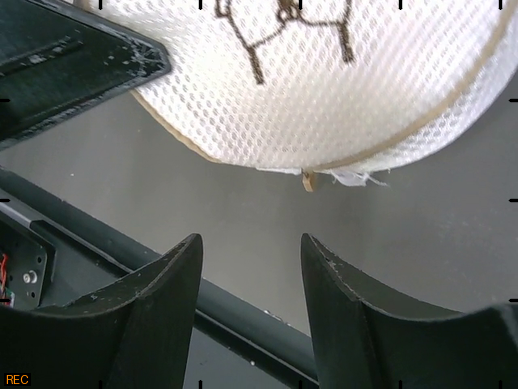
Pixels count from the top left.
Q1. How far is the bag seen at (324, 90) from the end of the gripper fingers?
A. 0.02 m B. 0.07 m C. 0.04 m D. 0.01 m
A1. B

